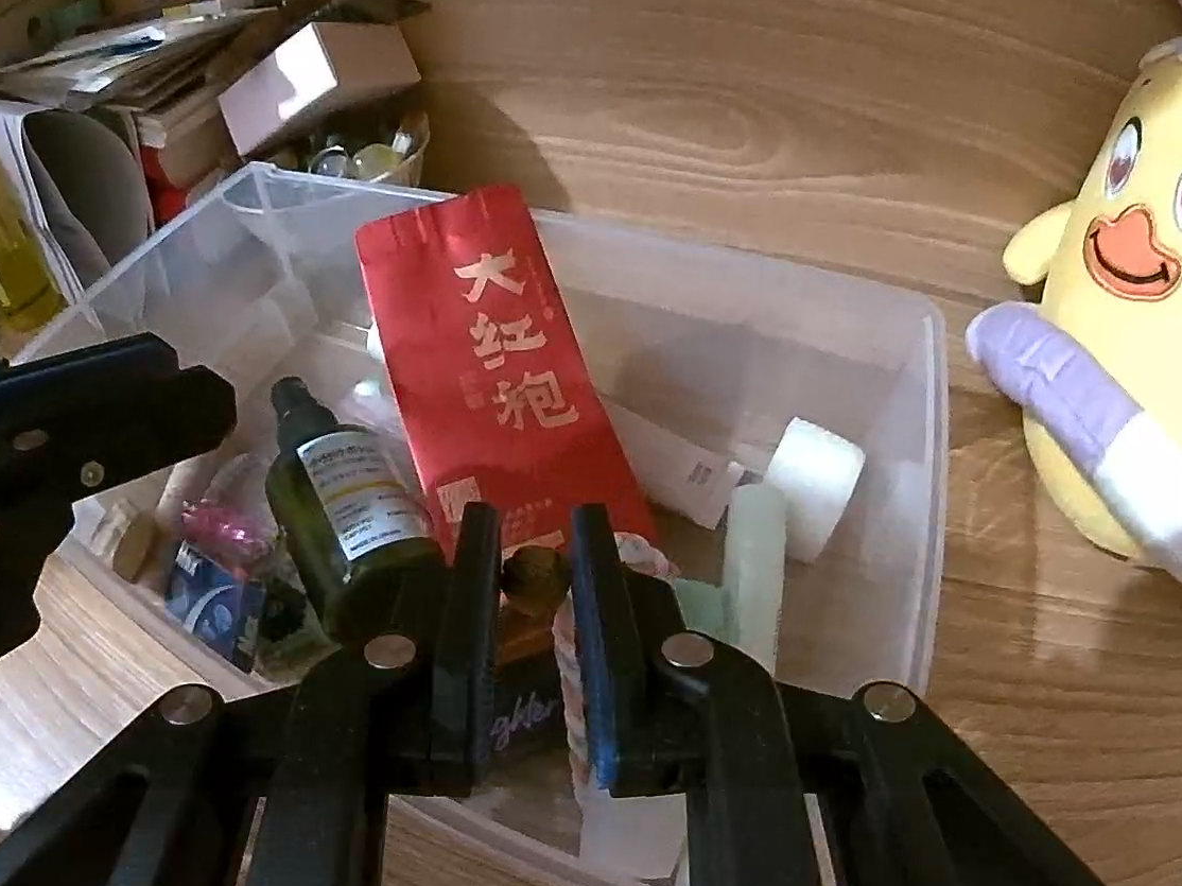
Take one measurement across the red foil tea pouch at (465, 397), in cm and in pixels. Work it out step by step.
Physical size ≈ 5.4 cm
Edges: (401, 417), (585, 362)
Size in pixels = √((585 - 401)² + (417 - 362)²) = 192 px
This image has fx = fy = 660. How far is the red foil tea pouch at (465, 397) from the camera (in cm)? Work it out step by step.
Distance from the camera = focal length · physical size / size in pixels = 660 · 5.4 / 192 = 18.6 cm
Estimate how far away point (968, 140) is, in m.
0.224
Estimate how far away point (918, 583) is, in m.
0.103
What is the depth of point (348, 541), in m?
0.156
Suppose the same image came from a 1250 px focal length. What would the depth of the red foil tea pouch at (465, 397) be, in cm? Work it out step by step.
Distance from the camera = focal length · physical size / size in pixels = 1250 · 5.4 / 192 = 35.2 cm
